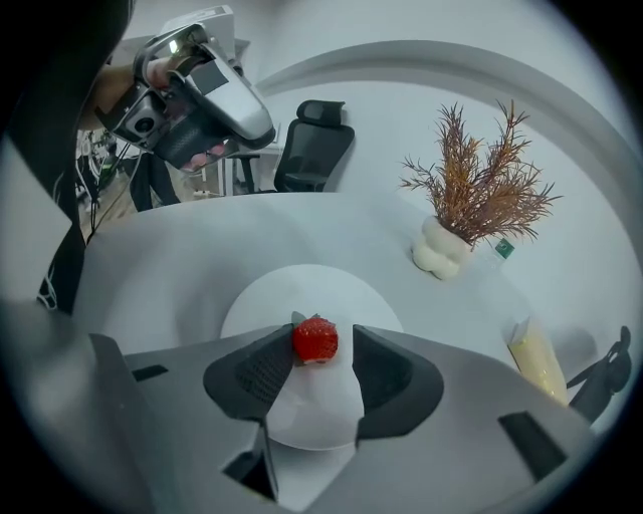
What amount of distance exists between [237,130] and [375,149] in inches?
33.98

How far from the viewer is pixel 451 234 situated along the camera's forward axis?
188 mm

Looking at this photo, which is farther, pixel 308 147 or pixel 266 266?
pixel 308 147

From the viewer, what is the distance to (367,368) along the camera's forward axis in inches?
3.21

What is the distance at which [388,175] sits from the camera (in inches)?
27.35

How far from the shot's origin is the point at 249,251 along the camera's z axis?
0.580 ft

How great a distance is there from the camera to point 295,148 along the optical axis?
0.949 metres

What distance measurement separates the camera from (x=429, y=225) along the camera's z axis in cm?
22.4

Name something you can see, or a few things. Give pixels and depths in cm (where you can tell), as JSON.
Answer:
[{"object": "yellow packet", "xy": [534, 358]}, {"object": "red strawberry", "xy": [315, 339], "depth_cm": 10.2}, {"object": "white plate", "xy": [300, 290], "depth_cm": 14.3}]

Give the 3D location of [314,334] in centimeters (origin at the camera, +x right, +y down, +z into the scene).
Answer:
(-0.5, 5.9, 10.3)

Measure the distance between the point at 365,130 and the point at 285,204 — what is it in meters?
0.796

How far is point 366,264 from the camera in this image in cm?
21.2

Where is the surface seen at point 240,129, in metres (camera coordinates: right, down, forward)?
(-0.053, -0.083, 0.076)

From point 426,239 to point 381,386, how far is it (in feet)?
0.768

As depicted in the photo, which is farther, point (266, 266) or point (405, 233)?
point (405, 233)

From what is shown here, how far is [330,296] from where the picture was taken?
0.482ft

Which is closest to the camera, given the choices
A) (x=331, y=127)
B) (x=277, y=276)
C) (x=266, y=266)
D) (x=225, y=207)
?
(x=277, y=276)

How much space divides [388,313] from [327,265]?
91 millimetres
